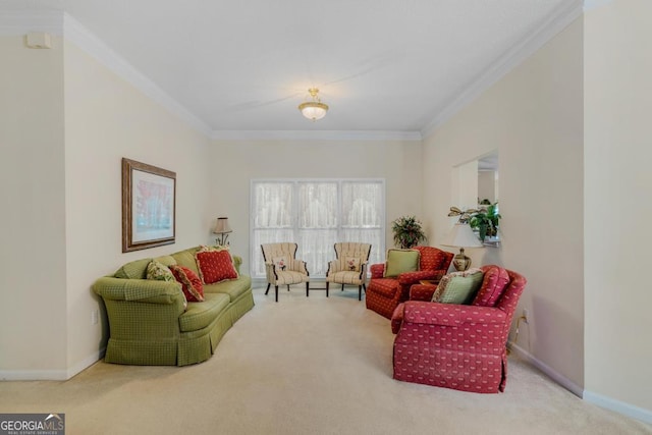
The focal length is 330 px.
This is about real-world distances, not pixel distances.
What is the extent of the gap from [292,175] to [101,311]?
3923 mm

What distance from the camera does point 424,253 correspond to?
4941 millimetres

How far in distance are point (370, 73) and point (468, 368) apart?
3.15 meters

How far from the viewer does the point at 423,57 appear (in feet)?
11.2

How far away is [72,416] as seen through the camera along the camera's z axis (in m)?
2.29

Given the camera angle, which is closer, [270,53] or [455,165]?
[270,53]

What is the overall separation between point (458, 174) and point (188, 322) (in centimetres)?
413

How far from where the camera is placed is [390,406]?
7.89 feet

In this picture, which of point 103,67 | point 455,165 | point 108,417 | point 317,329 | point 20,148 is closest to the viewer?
point 108,417

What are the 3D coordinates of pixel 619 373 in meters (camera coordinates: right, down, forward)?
(2.13, 1.13, 2.35)

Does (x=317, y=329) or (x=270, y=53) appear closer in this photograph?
(x=270, y=53)

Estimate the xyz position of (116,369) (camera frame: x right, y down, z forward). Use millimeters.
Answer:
(-1927, 1397, 2992)

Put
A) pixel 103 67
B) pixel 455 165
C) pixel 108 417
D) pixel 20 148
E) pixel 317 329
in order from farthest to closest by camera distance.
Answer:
pixel 455 165, pixel 317 329, pixel 103 67, pixel 20 148, pixel 108 417

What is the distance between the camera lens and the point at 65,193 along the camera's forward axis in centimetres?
279

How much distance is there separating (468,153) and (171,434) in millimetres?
4384

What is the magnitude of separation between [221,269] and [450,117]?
409cm

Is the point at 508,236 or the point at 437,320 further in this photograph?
the point at 508,236

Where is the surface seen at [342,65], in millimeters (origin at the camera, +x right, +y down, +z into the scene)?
(183, -1655, 3545)

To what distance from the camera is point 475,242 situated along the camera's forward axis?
140 inches

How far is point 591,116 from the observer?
245cm

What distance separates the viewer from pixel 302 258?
6.38m

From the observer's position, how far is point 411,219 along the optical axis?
621cm

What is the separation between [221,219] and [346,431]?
15.0 feet
